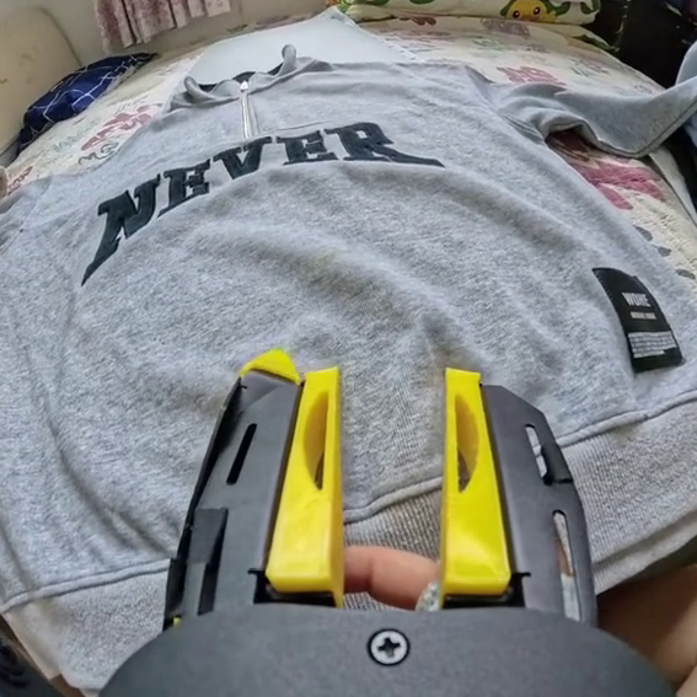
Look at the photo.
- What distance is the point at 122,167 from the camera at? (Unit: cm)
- 46.8 centimeters
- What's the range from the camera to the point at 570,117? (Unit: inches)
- 14.8 inches
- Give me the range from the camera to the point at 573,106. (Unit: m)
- 0.464 meters
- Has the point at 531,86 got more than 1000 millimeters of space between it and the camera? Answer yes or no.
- No
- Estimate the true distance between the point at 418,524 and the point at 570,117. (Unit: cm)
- 56.2 centimeters
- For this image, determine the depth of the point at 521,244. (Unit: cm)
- 27.1 centimeters
